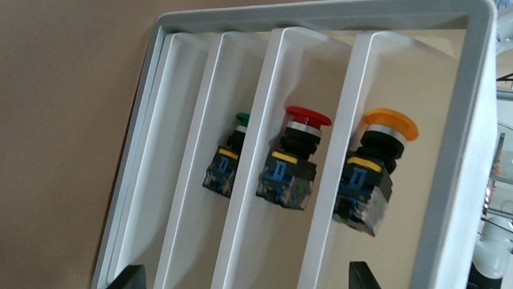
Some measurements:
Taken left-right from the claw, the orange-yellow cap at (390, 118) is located 8.8 centimeters to the right.
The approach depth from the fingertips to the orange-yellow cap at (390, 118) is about 6.4 centimeters.
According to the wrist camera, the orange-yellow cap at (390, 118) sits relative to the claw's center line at 7.1 centimeters up.
